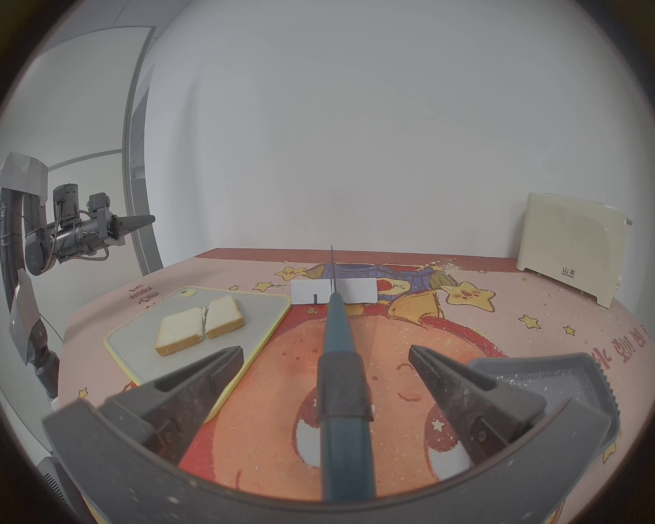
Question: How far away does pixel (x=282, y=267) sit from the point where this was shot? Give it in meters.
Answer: About 0.381m.

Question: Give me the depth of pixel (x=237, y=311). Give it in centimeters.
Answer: About 20.4cm.

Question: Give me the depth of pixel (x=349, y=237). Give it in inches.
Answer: About 18.0in.

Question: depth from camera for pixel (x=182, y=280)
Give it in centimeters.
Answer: About 35.4cm.

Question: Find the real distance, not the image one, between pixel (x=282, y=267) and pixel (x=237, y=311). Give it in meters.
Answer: About 0.185m.

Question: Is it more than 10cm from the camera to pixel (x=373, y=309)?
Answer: Yep.

